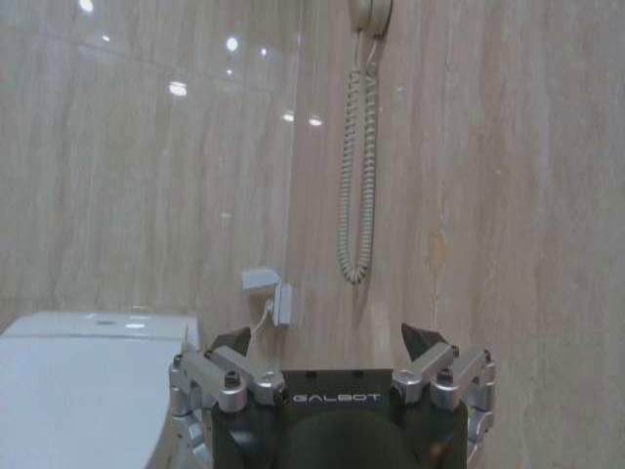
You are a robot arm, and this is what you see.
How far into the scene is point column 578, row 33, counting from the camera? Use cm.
21.5 cm or so.
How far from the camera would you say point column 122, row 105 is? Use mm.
About 938 mm from the camera.
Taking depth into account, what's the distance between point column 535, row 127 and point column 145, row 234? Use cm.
approx 96.0 cm
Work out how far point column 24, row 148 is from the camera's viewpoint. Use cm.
Roughly 86.0 cm.
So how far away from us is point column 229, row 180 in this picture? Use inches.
Roughly 39.6 in from the viewpoint.
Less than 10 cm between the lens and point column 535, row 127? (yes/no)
No.
